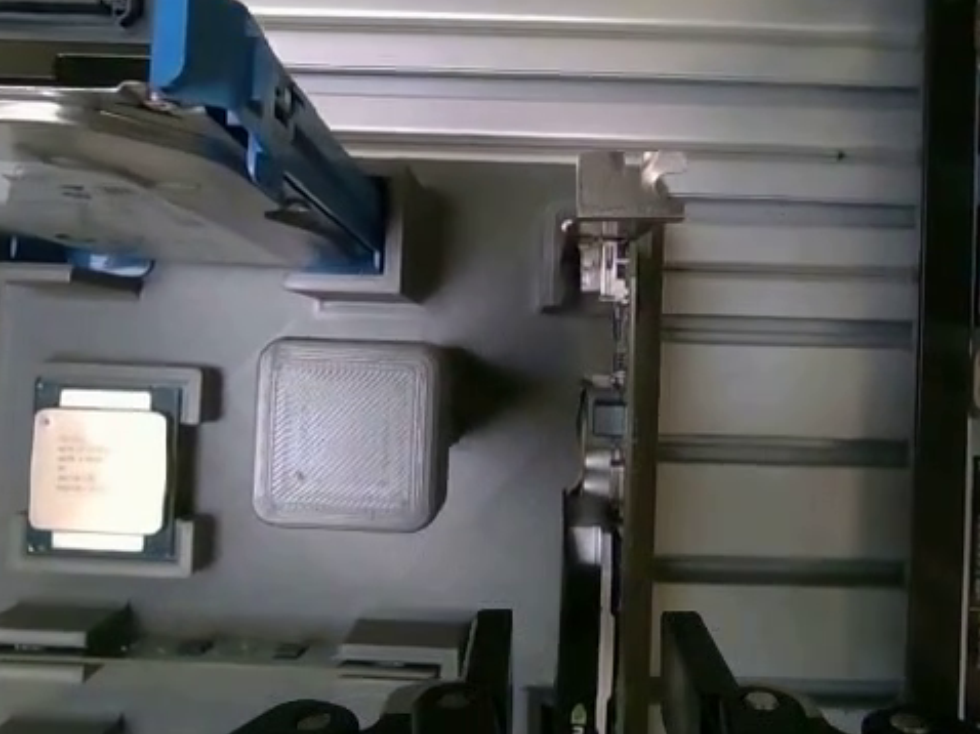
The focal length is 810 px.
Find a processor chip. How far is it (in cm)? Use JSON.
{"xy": [97, 458], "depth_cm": 24.8}
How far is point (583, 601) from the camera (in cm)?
19.0
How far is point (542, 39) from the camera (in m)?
0.28
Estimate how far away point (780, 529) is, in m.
0.27
